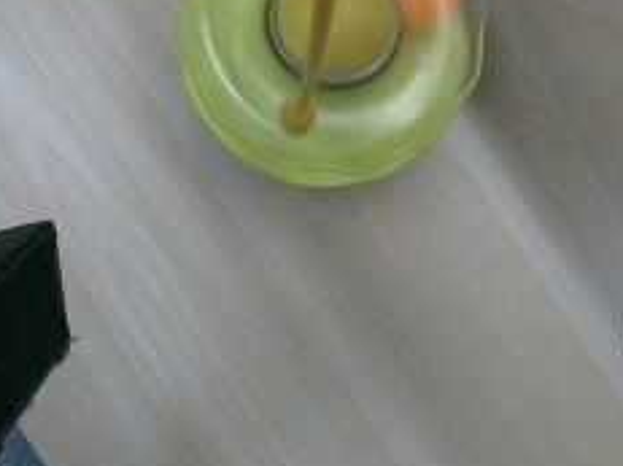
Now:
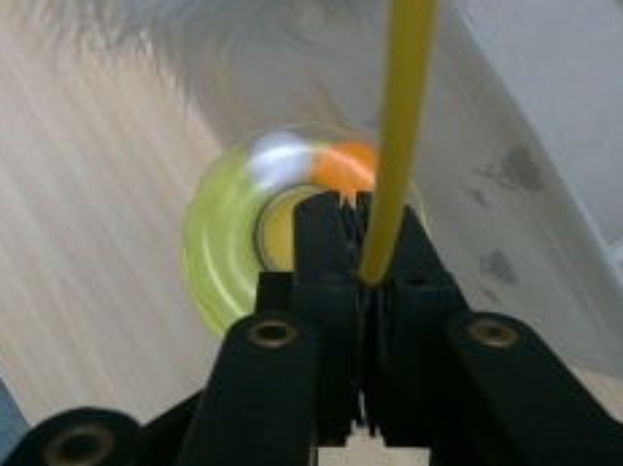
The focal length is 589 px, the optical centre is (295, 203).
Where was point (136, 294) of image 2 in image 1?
[173, 162]
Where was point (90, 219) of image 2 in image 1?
[83, 29]
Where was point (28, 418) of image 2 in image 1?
out of view
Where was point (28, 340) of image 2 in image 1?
out of view
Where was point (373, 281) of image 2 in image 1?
on the gripper
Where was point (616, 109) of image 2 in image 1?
out of view
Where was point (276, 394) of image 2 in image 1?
on the gripper
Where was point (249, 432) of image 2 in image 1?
on the gripper
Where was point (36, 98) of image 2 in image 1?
out of view
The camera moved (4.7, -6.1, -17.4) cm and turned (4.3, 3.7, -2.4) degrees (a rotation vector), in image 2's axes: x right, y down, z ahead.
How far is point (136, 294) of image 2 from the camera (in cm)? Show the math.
In image 1: (173, 162)
Lens distortion: small
Corrected for the turn = (173, 162) rotated by (-4.3, -3.7, 2.4) degrees = (134, 200)
Shift in y = 200 − 294 = -94 px
Pixels from centre = 200 − 203 = -3 px
Depth = (focal length × move down − pixels from centre × move ahead) / shift = (589 × (-6.1) − (-3) × (-17.4)) / (-94) = (-3592.9 − 52.2) / (-94) = -3645.1 / (-94) = 38.8 cm
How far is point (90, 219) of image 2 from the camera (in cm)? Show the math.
In image 1: (83, 29)
Lens distortion: small
Corrected for the turn = (83, 29) rotated by (-4.3, -3.7, 2.4) degrees = (50, 63)
Shift in y = 63 − 219 = -156 px
Pixels from centre = 63 − 203 = -140 px
Depth = (focal length × move down − pixels from centre × move ahead) / shift = (589 × (-6.1) − (-140) × (-17.4)) / (-156) = (-3592.9 − 2436) / (-156) = -6028.9 / (-156) = 38.6 cm
